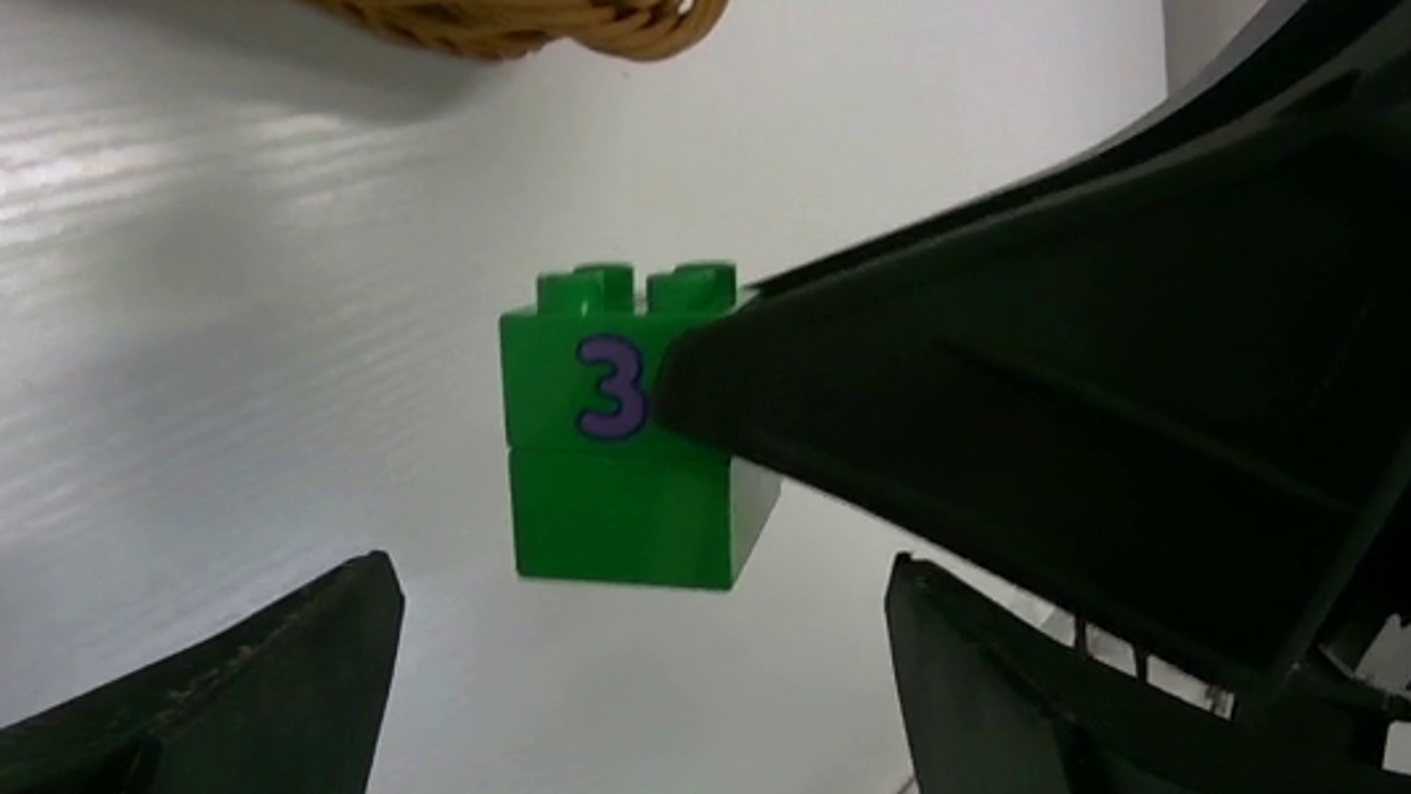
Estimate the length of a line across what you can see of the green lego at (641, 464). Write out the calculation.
Physical span ≈ 4.6 cm
Opposite edges: (628, 265), (649, 582)
Span in pixels = √((649 − 628)² + (582 − 265)²) = 318 px
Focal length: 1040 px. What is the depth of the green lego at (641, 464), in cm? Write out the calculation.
Distance from the camera = focal length × physical span / span in pixels = 1040 × 4.6 / 318 = 15.0 cm
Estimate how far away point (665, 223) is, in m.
0.32
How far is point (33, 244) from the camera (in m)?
0.20
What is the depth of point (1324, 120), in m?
0.11
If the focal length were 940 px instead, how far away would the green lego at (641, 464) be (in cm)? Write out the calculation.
Distance from the camera = focal length × physical span / span in pixels = 940 × 4.6 / 318 = 13.6 cm
